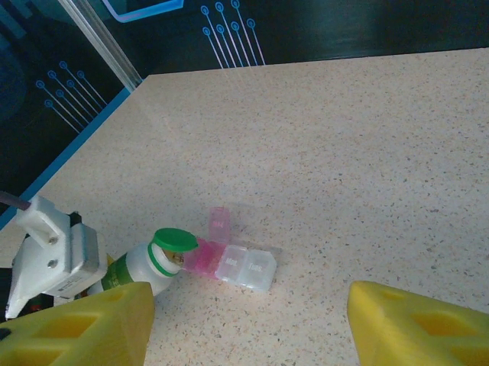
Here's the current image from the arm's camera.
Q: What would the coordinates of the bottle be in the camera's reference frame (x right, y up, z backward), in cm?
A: [-8.0, -6.7, -26.2]
